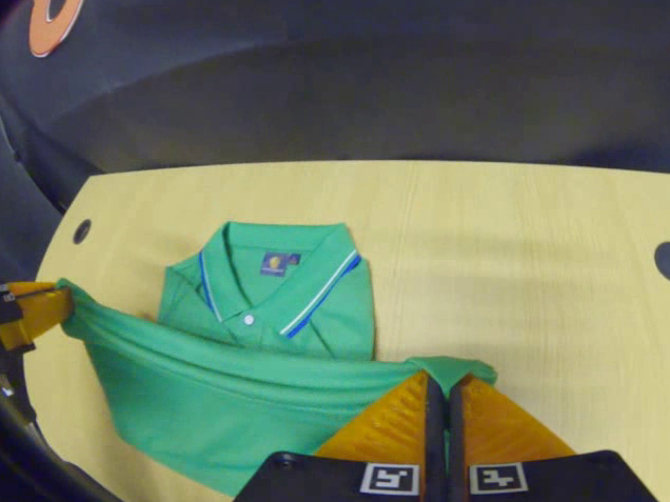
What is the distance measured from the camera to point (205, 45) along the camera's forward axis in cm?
27.1

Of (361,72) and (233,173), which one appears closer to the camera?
(361,72)

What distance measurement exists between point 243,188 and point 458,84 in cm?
29.4

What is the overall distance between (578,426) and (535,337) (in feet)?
0.31

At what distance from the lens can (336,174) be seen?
1.324 feet

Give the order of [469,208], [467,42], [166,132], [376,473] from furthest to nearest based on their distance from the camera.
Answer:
[166,132]
[469,208]
[467,42]
[376,473]

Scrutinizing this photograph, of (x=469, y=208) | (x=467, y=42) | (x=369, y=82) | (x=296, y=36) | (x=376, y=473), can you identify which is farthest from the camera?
(x=469, y=208)

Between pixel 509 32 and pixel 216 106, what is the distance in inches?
12.66

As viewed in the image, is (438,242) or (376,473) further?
(438,242)

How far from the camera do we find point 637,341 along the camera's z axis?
190 mm

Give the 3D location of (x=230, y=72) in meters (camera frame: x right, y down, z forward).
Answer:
(-0.127, -0.202, 0.300)

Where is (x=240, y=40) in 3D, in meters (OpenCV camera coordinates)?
(-0.112, -0.220, 0.262)

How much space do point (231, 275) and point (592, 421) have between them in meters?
0.36

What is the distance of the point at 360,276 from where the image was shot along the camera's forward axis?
309 millimetres

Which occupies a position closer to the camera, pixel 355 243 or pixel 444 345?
pixel 444 345

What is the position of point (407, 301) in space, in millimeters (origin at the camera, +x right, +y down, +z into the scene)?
(60, 50, 283)

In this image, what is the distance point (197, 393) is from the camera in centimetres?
26.8

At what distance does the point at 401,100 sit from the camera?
0.982ft

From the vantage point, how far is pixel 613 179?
29.0 cm

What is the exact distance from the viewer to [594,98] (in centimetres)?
22.1

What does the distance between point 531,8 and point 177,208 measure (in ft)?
1.58

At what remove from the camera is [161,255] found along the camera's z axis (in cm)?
39.8

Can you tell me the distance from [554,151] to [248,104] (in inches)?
14.00
